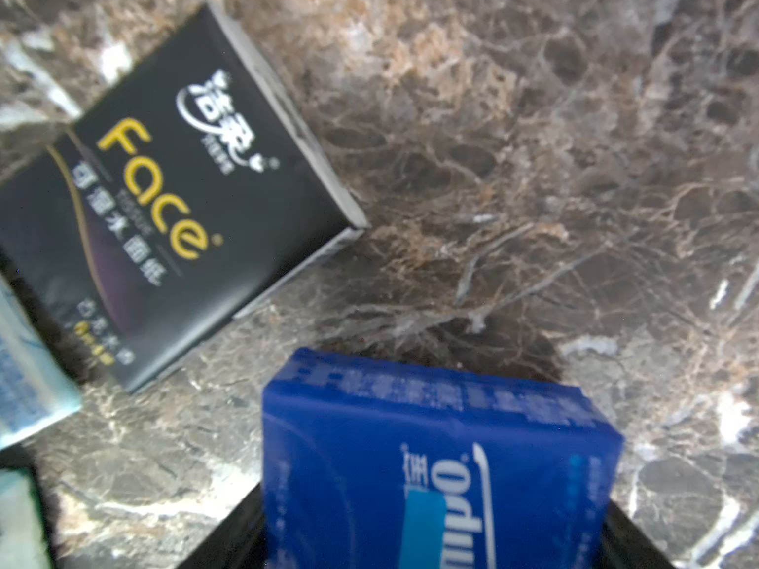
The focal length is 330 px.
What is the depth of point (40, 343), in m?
0.089
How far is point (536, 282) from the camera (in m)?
0.088
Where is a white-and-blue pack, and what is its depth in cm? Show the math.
Pixel: (427, 467)
Edges: (264, 458), (617, 458)
Span in the image = 617 - 264 = 353 px
Physical span ≈ 6.9 cm
Depth = focal length · physical span / span in the image = 330 · 6.9 / 353 = 6.5 cm
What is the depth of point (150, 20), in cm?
7.9
